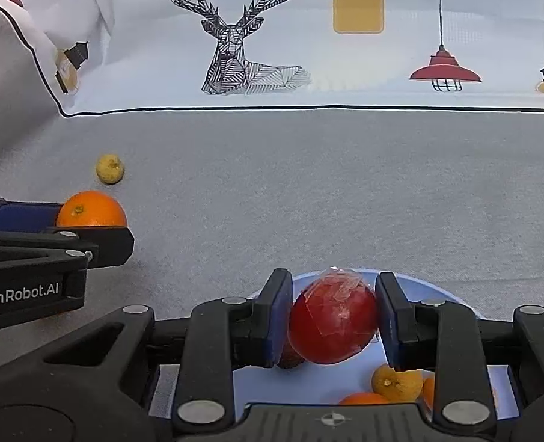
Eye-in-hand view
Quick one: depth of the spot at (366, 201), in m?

I'd say 0.359 metres.

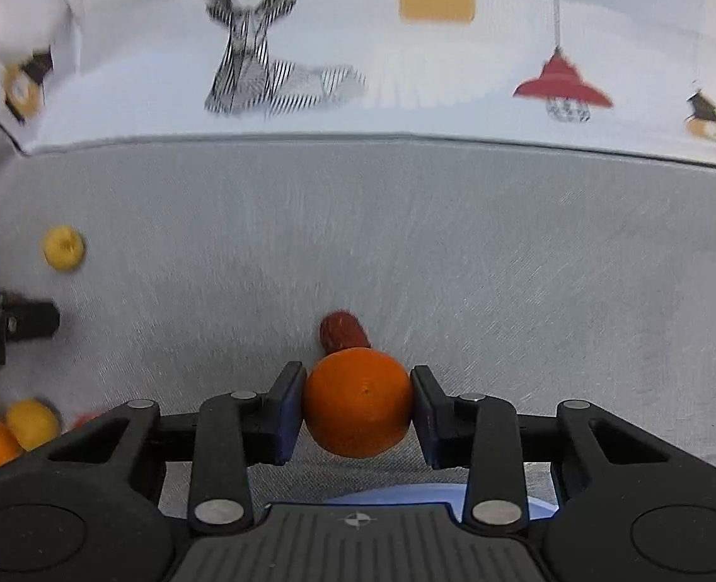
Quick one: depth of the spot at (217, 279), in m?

I'd say 0.253 metres.

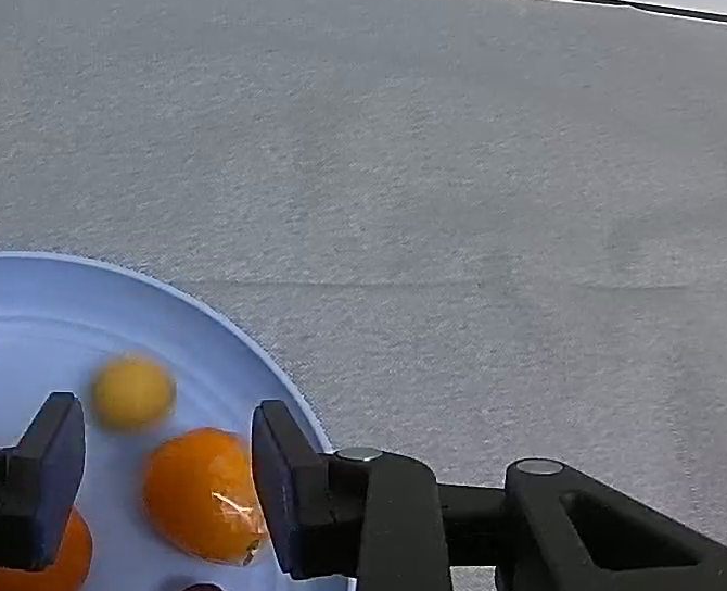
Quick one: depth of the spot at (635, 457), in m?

I'd say 0.297 metres.

